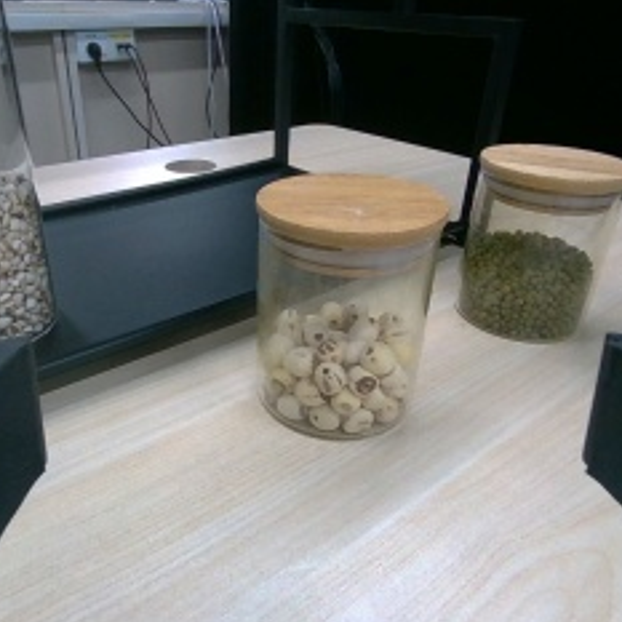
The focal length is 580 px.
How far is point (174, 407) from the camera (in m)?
0.242
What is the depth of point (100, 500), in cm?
19.6
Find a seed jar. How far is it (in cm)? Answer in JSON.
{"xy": [351, 305], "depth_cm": 20.0}
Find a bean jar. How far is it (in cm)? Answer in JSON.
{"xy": [543, 244], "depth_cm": 27.4}
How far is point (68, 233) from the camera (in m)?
0.400
